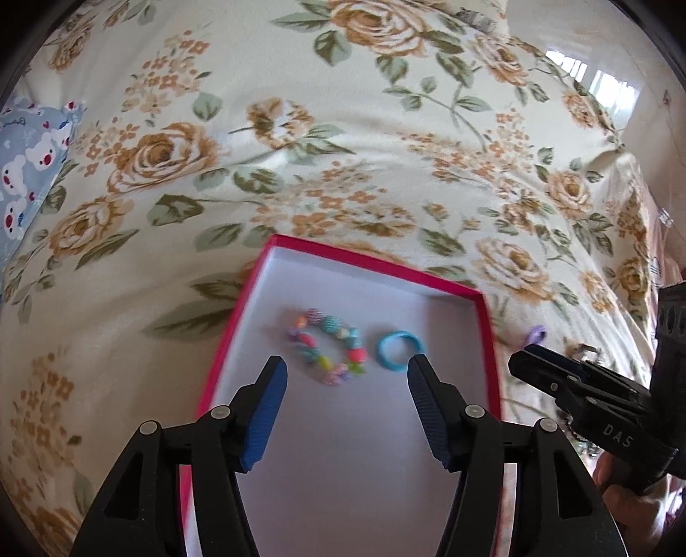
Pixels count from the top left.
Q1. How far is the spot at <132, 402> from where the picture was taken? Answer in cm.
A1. Around 13.6 centimetres

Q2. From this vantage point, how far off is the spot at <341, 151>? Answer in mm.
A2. Around 372 millimetres

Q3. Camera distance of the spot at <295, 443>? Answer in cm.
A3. Around 15.5 centimetres

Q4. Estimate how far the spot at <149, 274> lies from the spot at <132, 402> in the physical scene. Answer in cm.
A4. Around 12.7 centimetres

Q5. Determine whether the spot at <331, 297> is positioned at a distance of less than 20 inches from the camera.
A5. Yes

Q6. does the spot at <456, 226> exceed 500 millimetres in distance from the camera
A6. No

